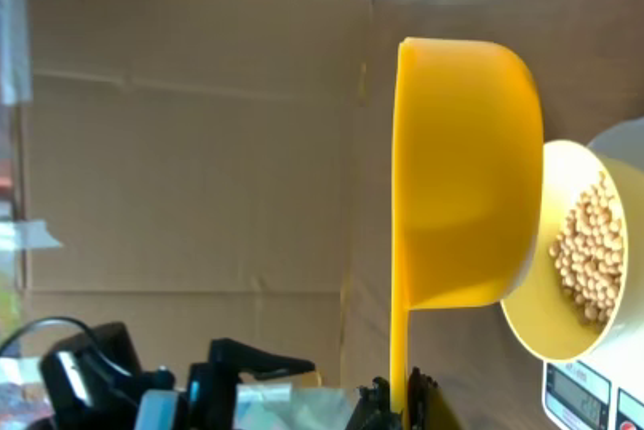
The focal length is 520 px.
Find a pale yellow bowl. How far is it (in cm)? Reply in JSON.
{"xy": [542, 315], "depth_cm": 31.7}
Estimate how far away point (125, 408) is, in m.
0.443
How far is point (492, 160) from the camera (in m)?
0.099
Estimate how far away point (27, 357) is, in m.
0.952
